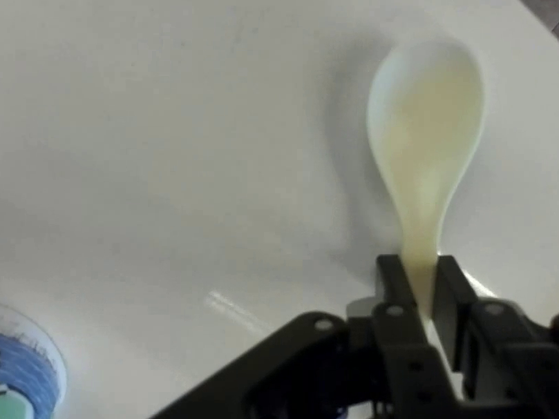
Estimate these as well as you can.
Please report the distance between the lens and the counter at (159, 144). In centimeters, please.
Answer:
16.9
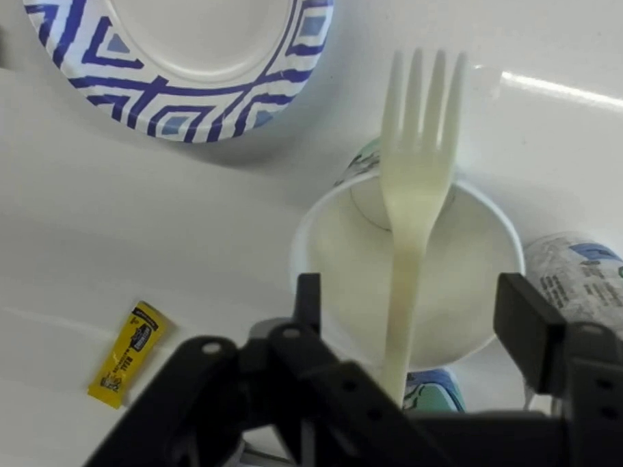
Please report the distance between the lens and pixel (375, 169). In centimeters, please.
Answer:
17.1
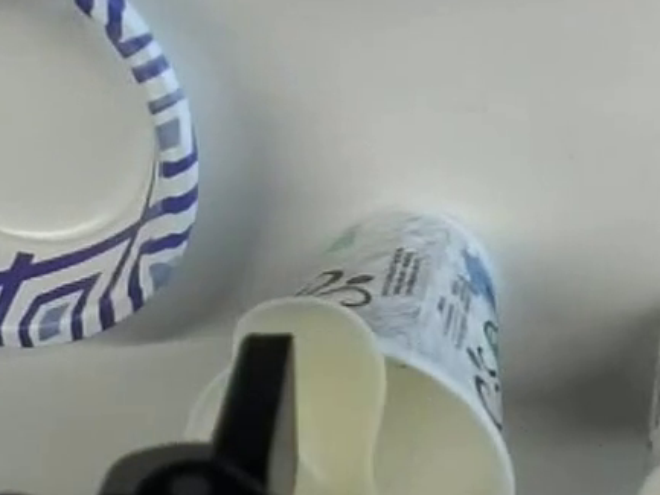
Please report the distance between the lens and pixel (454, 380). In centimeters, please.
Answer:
27.3
